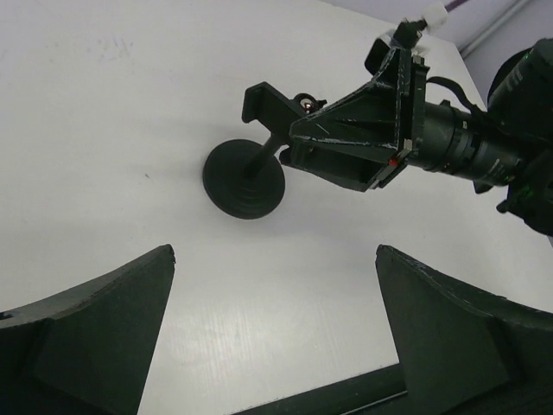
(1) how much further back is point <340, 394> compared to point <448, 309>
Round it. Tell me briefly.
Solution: By about 31 centimeters.
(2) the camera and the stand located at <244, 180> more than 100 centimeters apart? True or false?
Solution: False
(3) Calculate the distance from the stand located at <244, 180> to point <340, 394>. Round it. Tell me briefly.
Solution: I get 28 centimeters.
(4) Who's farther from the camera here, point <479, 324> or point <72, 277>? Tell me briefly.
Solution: Point <72, 277> is deeper.
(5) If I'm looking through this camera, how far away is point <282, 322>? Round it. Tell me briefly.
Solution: 40 centimeters from the camera.
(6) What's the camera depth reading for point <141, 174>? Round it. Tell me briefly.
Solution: About 40 centimeters.
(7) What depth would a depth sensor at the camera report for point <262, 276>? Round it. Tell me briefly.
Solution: It's about 41 centimeters away.
